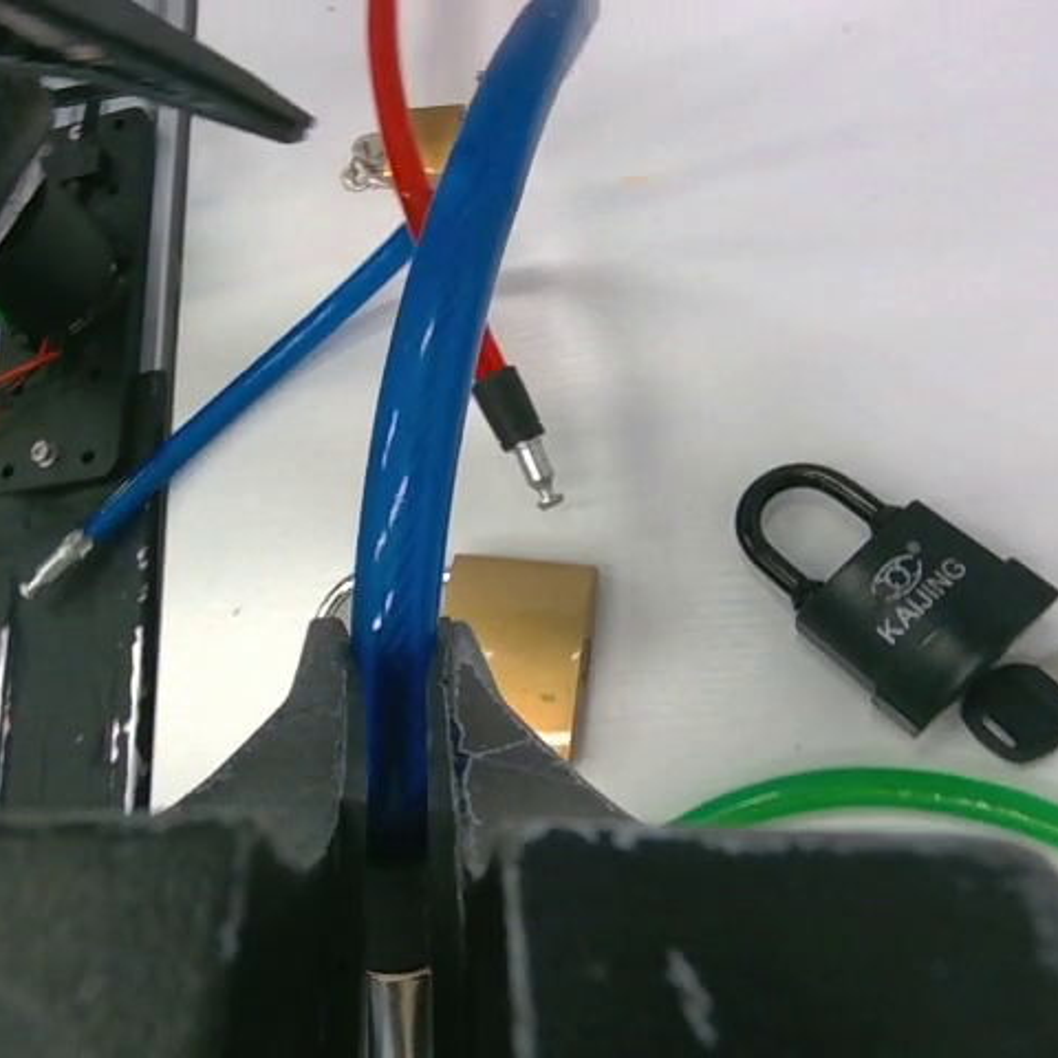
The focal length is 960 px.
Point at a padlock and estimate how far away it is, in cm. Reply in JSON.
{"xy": [922, 611], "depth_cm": 27.3}
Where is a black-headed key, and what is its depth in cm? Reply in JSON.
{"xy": [1019, 710], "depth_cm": 27.5}
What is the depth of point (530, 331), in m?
0.371
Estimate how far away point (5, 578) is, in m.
0.399
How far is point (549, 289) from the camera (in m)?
0.375
